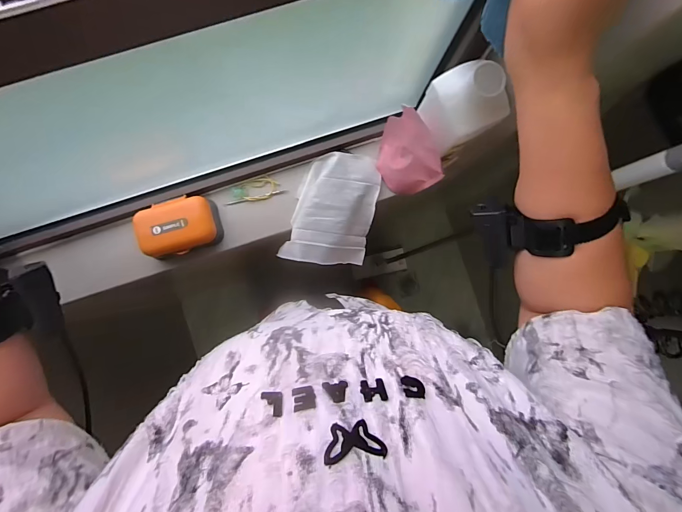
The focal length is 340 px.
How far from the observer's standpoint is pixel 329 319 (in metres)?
0.339

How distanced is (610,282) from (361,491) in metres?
0.287

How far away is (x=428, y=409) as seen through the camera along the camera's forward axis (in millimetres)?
245

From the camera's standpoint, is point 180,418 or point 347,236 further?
point 347,236

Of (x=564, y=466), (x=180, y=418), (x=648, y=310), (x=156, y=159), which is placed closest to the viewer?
(x=564, y=466)

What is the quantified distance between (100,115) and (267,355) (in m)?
0.496

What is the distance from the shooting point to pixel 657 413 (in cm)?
24.5

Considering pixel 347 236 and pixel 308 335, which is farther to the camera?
pixel 347 236

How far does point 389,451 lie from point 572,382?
165 mm

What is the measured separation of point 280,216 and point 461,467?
46.4 cm

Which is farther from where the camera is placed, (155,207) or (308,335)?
(155,207)

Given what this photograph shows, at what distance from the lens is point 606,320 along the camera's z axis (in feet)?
0.991

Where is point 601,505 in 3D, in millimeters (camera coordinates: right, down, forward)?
(144, 139, 190)

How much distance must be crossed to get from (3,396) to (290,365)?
0.259 meters

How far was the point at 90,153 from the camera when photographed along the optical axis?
55.2cm

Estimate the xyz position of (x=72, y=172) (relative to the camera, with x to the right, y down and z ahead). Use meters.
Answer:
(-0.446, -0.138, 0.557)

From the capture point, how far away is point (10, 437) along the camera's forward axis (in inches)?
10.69

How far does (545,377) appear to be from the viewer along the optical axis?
291 mm

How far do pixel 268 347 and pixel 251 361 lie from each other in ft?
0.060

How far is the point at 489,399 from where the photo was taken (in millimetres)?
250

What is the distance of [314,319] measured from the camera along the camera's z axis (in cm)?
34.3

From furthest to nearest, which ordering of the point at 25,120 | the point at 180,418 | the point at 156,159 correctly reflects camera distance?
the point at 156,159 → the point at 25,120 → the point at 180,418

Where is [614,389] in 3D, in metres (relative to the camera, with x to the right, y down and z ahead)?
(0.205, 0.100, 0.257)
